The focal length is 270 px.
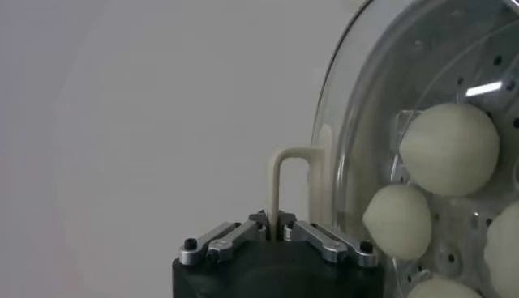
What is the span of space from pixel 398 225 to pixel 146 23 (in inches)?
22.24

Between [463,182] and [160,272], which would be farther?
[160,272]

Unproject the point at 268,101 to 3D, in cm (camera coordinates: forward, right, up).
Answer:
(53.5, 1.6, 9.7)

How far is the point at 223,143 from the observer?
21.01 inches

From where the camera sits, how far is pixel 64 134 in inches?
20.86

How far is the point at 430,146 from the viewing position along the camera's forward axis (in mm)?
202

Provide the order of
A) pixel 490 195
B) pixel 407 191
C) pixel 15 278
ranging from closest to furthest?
pixel 490 195 < pixel 407 191 < pixel 15 278

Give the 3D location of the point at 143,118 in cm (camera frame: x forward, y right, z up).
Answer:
(53.4, -23.5, 6.3)

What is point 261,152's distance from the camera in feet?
1.749

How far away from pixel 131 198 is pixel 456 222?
0.523 metres

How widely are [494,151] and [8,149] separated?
74.6 cm

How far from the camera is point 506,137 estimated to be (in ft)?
0.612

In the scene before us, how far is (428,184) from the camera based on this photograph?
214 millimetres

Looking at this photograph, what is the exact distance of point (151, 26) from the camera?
0.536m

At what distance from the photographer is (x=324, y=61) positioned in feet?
1.752

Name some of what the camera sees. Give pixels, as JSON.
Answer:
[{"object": "cream handle", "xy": [274, 179]}]

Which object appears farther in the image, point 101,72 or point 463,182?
point 101,72

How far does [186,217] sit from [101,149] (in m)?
0.221
